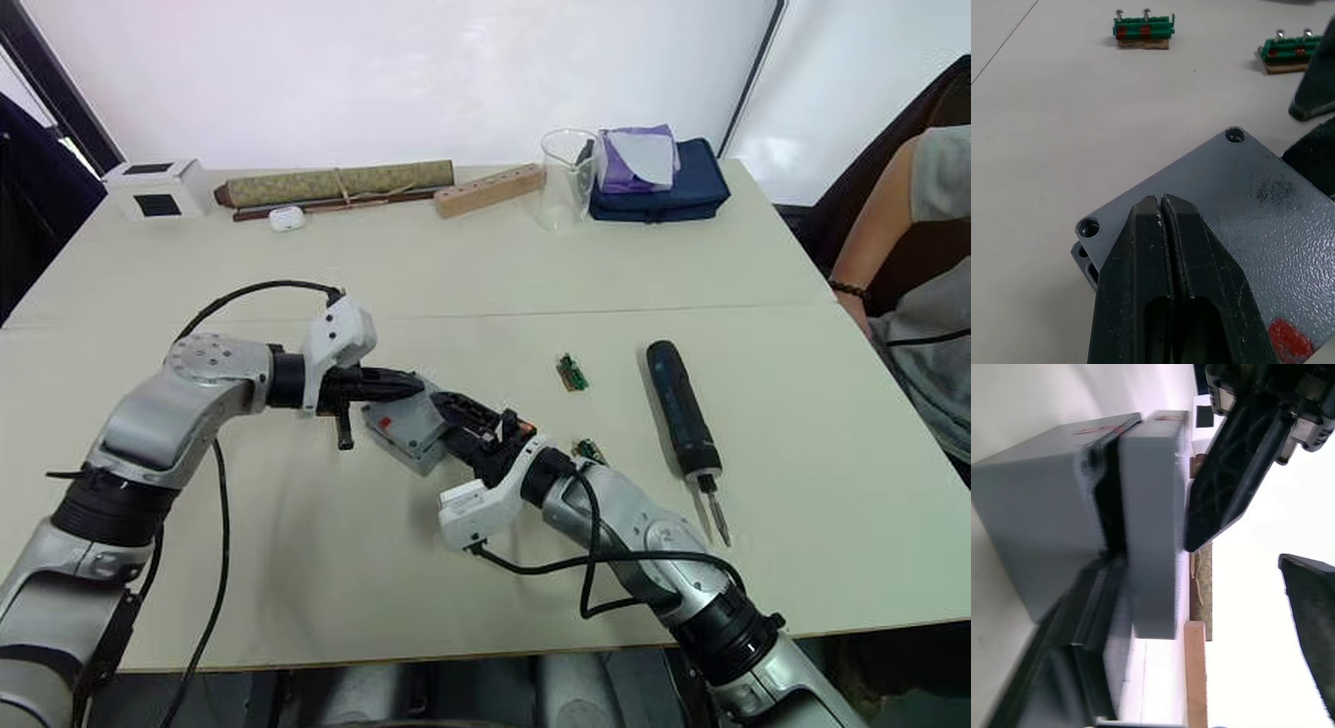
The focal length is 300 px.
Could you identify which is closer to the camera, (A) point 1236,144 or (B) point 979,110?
(A) point 1236,144

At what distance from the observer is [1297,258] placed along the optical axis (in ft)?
0.323

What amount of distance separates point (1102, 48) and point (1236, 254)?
0.205 m

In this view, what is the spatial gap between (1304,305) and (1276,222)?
2.7cm

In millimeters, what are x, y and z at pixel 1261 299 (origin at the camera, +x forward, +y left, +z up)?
(92, -32, -35)

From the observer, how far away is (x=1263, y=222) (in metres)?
0.105

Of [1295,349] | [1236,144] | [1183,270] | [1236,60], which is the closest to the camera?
[1183,270]

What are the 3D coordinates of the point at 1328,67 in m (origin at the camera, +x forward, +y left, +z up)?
(0.097, -0.055, 0.036)

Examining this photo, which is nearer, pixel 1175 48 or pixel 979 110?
pixel 979 110

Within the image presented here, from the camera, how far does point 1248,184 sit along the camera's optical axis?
11.3 centimetres

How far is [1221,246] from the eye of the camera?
0.077 m

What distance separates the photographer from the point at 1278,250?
0.100 metres

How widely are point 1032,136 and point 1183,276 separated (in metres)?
0.164

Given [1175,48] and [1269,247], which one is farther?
[1175,48]

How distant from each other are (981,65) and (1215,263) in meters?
0.245

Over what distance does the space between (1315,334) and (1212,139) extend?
0.075 metres

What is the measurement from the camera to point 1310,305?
9.1 centimetres

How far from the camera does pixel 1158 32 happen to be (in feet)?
0.786

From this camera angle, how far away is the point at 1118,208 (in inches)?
4.31

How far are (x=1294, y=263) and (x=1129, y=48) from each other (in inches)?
8.22

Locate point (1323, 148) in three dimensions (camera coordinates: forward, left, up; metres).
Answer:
(0.129, -0.071, 0.014)

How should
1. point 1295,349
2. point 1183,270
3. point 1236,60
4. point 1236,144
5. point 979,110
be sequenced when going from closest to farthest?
point 1183,270
point 1295,349
point 1236,144
point 979,110
point 1236,60

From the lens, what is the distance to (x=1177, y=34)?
0.835 ft
